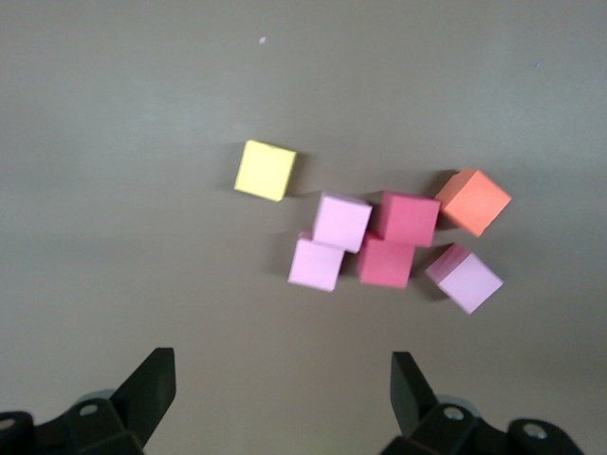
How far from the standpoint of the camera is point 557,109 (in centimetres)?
49.1

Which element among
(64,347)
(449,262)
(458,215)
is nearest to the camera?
(458,215)

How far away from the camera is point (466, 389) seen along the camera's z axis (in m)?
0.59

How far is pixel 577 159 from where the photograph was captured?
1.658ft

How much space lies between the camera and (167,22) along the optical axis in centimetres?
47.3

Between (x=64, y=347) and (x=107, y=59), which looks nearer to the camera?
(x=107, y=59)

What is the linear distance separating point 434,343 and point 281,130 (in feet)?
1.30

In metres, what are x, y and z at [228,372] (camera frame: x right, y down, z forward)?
(-0.125, 0.225, 0.585)

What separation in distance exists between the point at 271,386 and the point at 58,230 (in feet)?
1.32

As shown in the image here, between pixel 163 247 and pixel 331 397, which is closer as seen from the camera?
pixel 163 247

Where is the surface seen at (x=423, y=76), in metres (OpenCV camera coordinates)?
(0.155, -0.206, 0.484)

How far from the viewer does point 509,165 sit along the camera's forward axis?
0.51 meters

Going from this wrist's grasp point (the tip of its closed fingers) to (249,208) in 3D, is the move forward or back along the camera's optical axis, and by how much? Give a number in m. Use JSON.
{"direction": "forward", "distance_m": 0.363}

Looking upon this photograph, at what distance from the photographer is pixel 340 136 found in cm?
50.3

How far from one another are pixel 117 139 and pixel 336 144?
30.4 centimetres

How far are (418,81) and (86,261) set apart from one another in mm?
541

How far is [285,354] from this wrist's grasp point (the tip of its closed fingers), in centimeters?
43.3

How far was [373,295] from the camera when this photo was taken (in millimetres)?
554

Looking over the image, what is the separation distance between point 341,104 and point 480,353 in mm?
432

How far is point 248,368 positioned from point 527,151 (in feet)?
1.72

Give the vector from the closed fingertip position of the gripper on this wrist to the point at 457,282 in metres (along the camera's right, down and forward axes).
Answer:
(0.210, 0.006, 0.319)

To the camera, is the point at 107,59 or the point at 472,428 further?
the point at 107,59

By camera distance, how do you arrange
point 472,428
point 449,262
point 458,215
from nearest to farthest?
point 472,428
point 458,215
point 449,262

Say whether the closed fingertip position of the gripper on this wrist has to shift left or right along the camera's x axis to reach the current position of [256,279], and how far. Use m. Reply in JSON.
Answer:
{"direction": "left", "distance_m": 0.064}

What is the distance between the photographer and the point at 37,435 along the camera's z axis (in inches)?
3.94

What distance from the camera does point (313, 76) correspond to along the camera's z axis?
19.12 inches

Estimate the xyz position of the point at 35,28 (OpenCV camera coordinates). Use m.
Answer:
(-0.354, -0.265, 0.478)
